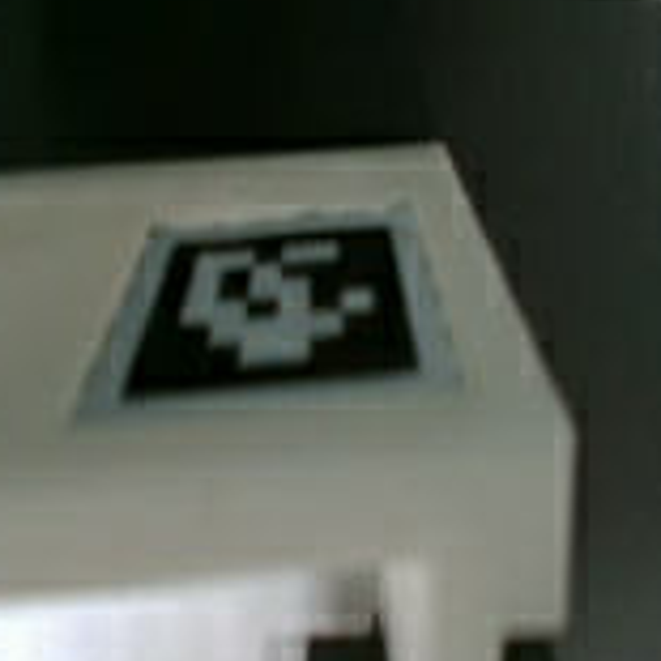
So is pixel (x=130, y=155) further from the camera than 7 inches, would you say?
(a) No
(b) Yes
a
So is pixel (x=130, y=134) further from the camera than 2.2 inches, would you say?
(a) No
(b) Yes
b
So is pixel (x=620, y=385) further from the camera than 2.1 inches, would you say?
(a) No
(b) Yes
b
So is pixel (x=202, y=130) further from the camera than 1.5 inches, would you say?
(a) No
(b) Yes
b
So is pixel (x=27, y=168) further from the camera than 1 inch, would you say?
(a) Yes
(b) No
a
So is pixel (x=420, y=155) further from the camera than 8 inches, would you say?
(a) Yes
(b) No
b
